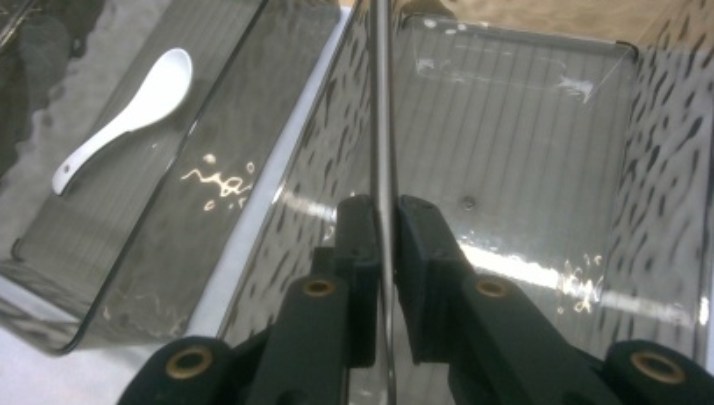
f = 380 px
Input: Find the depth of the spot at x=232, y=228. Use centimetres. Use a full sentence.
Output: The spot at x=232, y=228 appears at a camera distance of 23.6 cm.
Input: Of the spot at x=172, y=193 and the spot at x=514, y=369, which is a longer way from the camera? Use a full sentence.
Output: Of the spot at x=172, y=193 and the spot at x=514, y=369, the more distant from the viewpoint is the spot at x=172, y=193.
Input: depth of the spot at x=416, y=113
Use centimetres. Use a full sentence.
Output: The range from the camera to the spot at x=416, y=113 is 24.2 cm.
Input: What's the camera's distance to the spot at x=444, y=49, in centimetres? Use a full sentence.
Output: The estimated depth of the spot at x=444, y=49 from the camera is 25.4 cm.
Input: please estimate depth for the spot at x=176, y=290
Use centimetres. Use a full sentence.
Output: The camera is separated from the spot at x=176, y=290 by 20.3 cm.
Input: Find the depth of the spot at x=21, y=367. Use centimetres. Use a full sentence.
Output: From the lens, the spot at x=21, y=367 is about 23.4 cm away.
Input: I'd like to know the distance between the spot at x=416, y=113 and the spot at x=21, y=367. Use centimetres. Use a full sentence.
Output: The 3D distance between the spot at x=416, y=113 and the spot at x=21, y=367 comes to 29.5 cm.
